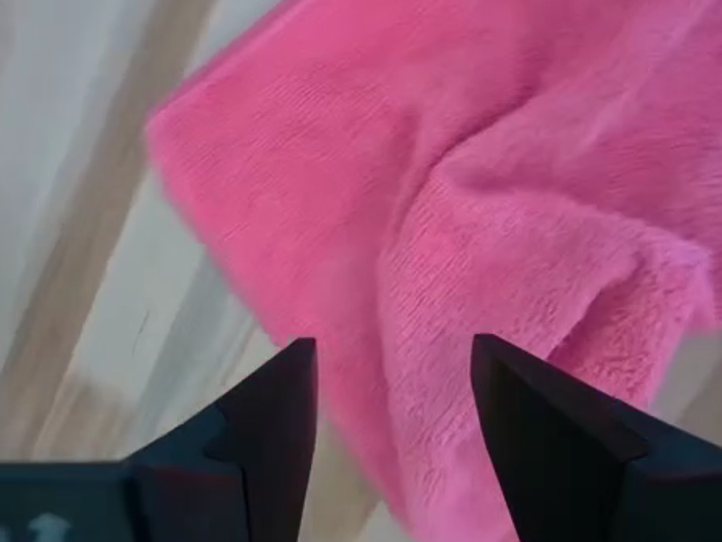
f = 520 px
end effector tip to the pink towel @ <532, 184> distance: 13.3 cm
